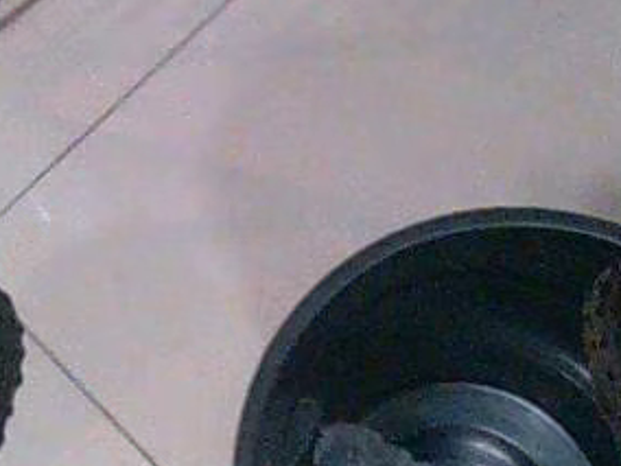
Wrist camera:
How far away from the viewer does point <143, 340> sit in inches?
27.2in

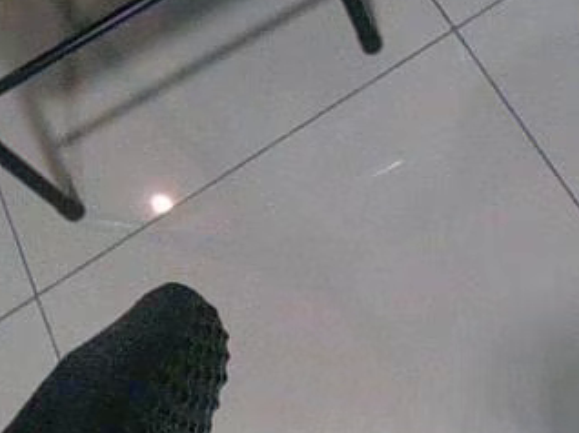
How far away from the viewer does point <261, 93> sit in inches?
34.1in

